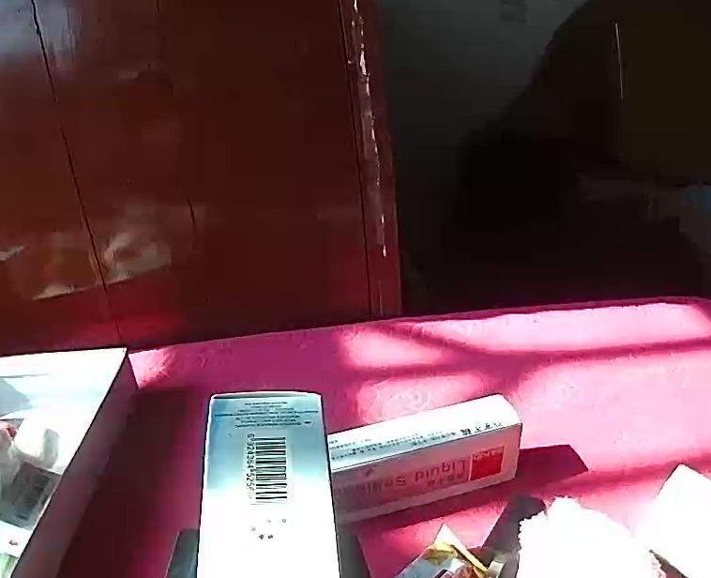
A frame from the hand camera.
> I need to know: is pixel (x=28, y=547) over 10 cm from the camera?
yes
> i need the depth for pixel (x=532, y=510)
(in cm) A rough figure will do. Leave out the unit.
26
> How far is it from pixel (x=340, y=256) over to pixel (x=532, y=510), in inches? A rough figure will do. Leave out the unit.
11
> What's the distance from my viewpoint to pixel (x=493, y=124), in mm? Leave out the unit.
1760
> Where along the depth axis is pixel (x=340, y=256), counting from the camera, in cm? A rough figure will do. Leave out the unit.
49
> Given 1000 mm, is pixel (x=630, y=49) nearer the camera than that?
no
